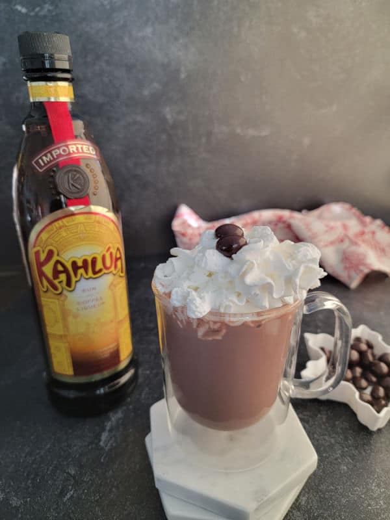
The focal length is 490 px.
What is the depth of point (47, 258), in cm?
33.6
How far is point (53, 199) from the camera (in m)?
0.333
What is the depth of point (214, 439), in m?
0.330
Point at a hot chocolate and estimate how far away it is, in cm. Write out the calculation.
Location: (231, 322)
Edges: (202, 424), (257, 229)
Size in pixels = sqrt((257 - 202)**2 + (424 - 229)**2) = 203 px
True size ~ 11.9 cm
Distance = focal length * true size / size in pixels = 490 * 11.9 / 203 = 28.7 cm
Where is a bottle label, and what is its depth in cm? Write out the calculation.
Location: (82, 292)
Edges: (71, 208), (91, 380)
Size in pixels = sqrt((91 - 71)**2 + (380 - 208)**2) = 173 px
True size ~ 12.4 cm
Distance = focal length * true size / size in pixels = 490 * 12.4 / 173 = 35.1 cm
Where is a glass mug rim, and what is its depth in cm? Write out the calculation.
Location: (236, 315)
Edges: (155, 297), (297, 309)
Size in pixels = sqrt((297 - 155)**2 + (309 - 297)**2) = 143 px
True size ~ 8.0 cm
Distance = focal length * true size / size in pixels = 490 * 8.0 / 143 = 27.4 cm
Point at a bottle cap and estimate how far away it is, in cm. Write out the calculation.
Location: (45, 51)
Edges: (19, 47), (71, 55)
Size in pixels = sqrt((71 - 19)**2 + (55 - 47)**2) = 53 px
True size ~ 3.3 cm
Distance = focal length * true size / size in pixels = 490 * 3.3 / 53 = 30.5 cm
